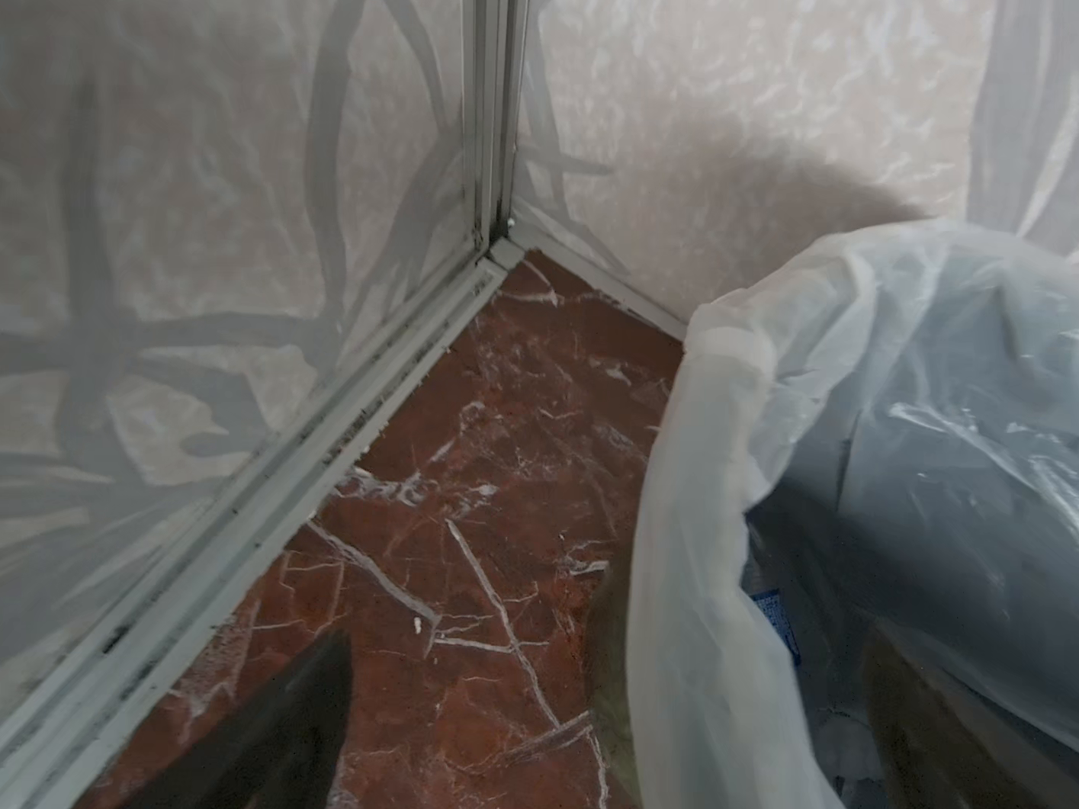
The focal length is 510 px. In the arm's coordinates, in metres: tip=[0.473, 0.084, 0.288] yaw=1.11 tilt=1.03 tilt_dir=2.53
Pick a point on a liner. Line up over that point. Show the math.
Liner: pixel (706, 548)
Spot straight below the gripper: (496, 694)
Offset right in the picture ≈ 0.025 m
Offset up in the picture ≈ 0.022 m
Picture right, in the arm's axes = (cos(yaw), sin(yaw)) = (cos(1.11), sin(1.11)) = (0.445, 0.896)
Picture up, in the arm's axes = (-sin(yaw), cos(yaw)) = (-0.896, 0.445)
Move = offset right · picture right + offset up · picture up = 0.025 · (0.445, 0.896) + 0.022 · (-0.896, 0.445) = (-0.009, 0.032) m
Goal = tip + move = (0.473, 0.084) + (-0.009, 0.032) = (0.464, 0.116) m
Length of the move = √((-0.009)² + 0.032²) = 0.033 m
Lined up to begin with (within 0.02 m)? 0.033 ≥ 0.02, so no
